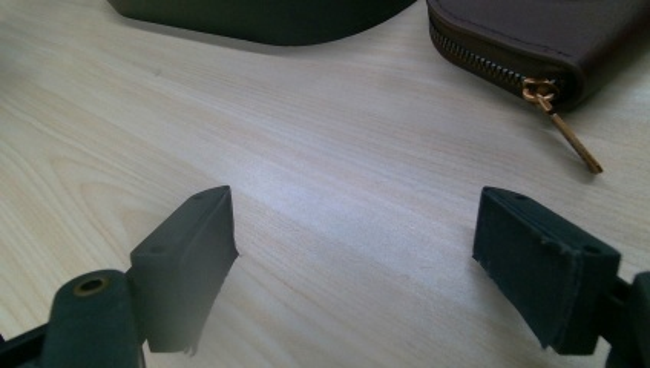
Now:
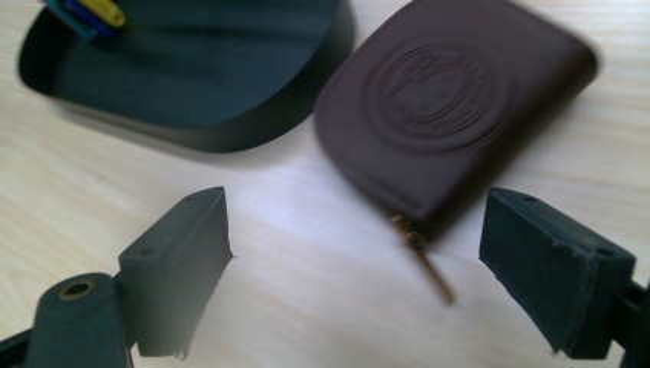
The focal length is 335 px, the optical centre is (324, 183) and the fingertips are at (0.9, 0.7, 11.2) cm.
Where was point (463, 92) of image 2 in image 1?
out of view
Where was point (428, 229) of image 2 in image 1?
[579, 83]
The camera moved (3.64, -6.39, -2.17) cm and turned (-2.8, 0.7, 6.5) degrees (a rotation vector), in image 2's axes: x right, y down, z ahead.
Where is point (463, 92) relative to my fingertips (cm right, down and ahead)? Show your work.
Same point in image 1: out of view, so can't triangulate
Depth by eye ~ 13.5 cm
Right of the camera = (x - centre x) * depth / focal length = (463 - 324) * 13.5 / 335 = 5.6 cm
Down from the camera = (y - centre y) * depth / focal length = (92 - 183) * 13.5 / 335 = -3.7 cm
Offset = (right, down, depth) - fingertips = (5.6, -3.7, 13.5) - (0.9, 0.7, 11.2) = (4.7, -4.4, 2.3) cm
Between the fingers? no
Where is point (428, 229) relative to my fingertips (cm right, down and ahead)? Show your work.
Same point in image 1: (579, 83)
Lens distortion: small
Without the rotation = (579, 83) rotated by (2.8, -0.7, -6.5) degrees = (563, 37)
Parallax in y = 37 - 229 = -192 px
Pixels from centre = 37 - 183 = -146 px
Depth = (focal length * move down - pixels from centre * move ahead) / parallax = (335 * (-6.39) - (-146) * (-2.17)) / (-192) = (-2140.65 - 316.82) / (-192) = -2457.47 / (-192) = 12.8 cm
Right of the camera = (x - centre x) * depth / focal length = (428 - 324) * 12.8 / 335 = 4.0 cm
Down from the camera = (y - centre y) * depth / focal length = (229 - 183) * 12.8 / 335 = 1.8 cm
Offset = (right, down, depth) - fingertips = (4.0, 1.8, 12.8) - (0.9, 0.7, 11.2) = (3.1, 1.1, 1.6) cm
Between the fingers? maybe
